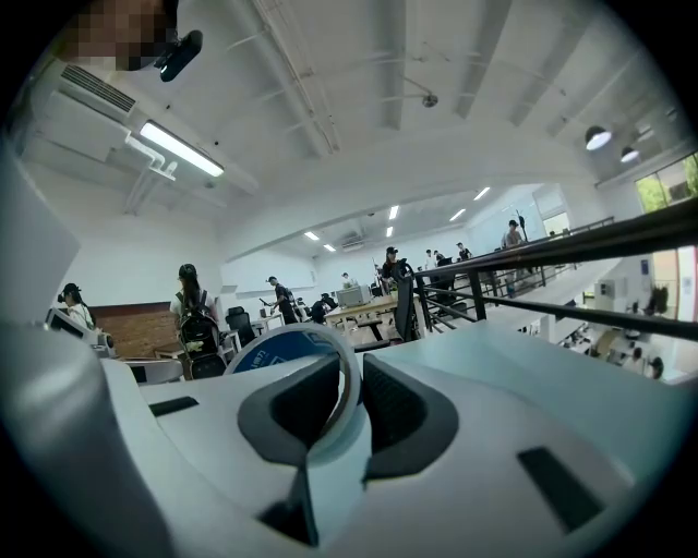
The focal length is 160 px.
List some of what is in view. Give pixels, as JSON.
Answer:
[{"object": "ring", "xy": [287, 352]}]

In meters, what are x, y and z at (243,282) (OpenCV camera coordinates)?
(-2.524, 0.177, 3.548)

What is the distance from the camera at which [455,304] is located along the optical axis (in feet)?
8.305

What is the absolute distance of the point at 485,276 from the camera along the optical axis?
2.447 meters

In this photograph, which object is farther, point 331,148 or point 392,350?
point 331,148

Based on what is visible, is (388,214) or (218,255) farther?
(388,214)

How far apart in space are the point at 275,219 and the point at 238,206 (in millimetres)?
1074

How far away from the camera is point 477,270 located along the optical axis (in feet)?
2.720

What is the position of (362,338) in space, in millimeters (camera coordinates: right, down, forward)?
(252, 1223, 3077)

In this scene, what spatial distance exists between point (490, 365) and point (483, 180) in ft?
10.560

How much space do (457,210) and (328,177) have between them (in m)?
3.944

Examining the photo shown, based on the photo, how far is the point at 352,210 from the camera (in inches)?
97.55

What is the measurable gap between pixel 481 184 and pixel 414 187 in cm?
121.0

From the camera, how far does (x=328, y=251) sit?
5344 millimetres

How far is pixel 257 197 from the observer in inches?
110.22

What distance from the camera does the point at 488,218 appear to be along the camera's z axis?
3.857 meters

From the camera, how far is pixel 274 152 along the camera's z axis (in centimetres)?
219.8

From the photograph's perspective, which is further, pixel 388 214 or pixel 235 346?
pixel 388 214
